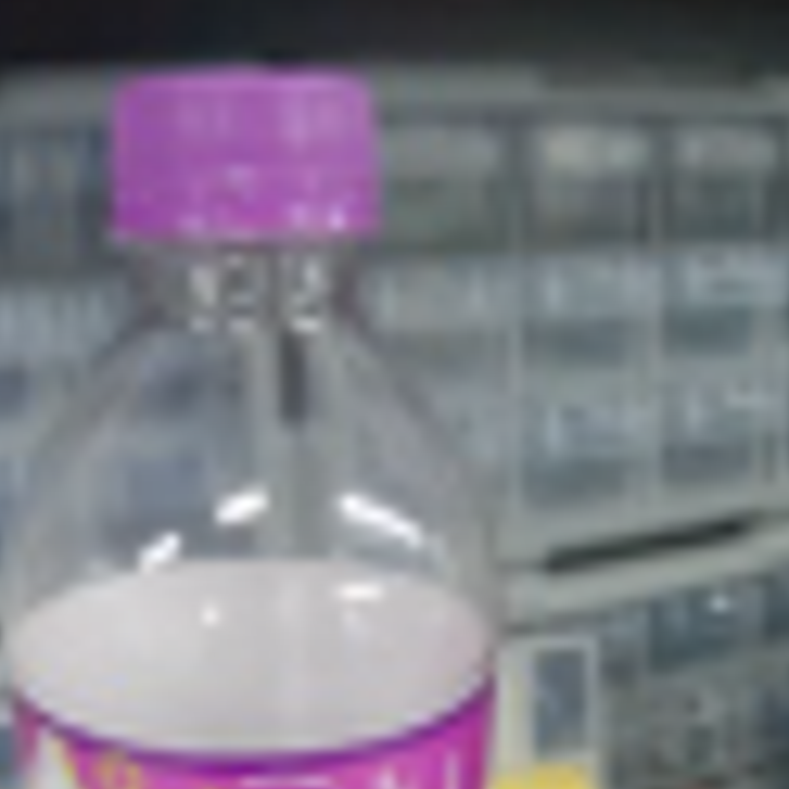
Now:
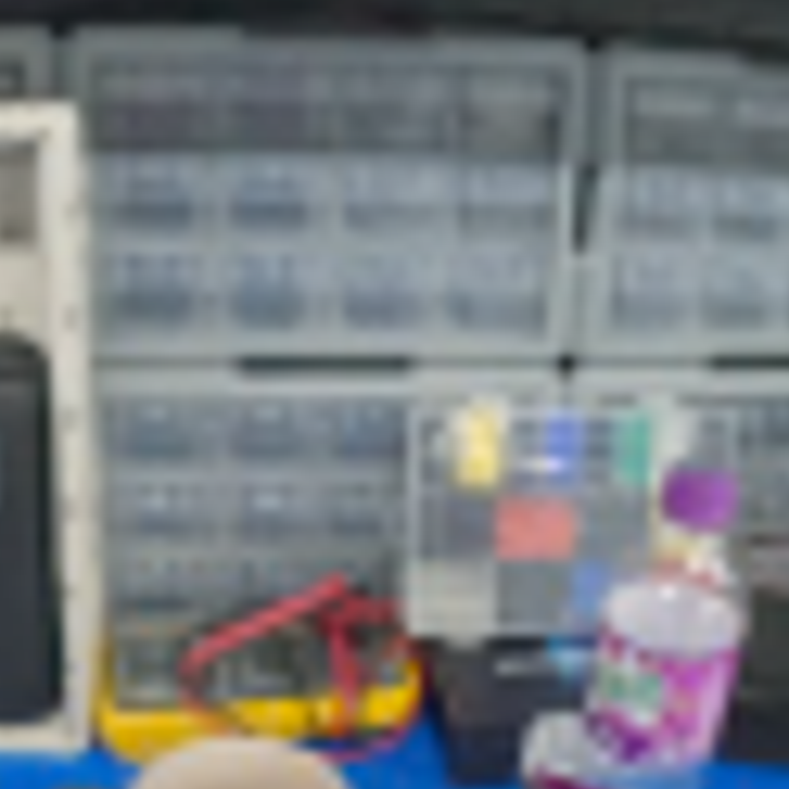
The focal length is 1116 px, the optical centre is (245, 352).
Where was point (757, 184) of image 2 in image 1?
[587, 270]
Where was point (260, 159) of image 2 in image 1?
out of view
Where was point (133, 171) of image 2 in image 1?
out of view
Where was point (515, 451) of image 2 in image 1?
hidden
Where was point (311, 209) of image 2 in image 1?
out of view
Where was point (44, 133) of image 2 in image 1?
out of view
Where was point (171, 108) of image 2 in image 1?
out of view
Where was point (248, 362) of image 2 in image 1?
out of view
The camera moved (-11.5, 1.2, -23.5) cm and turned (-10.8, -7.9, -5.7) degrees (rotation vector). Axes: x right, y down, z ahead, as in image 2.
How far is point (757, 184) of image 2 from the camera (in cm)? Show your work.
Match in image 1: (587, 270)
Lens distortion: too large to triangulate
Depth by eye ≈ 59.8 cm
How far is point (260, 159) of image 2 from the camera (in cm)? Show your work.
Match in image 1: out of view, so can't triangulate
Depth by eye ≈ 58.2 cm
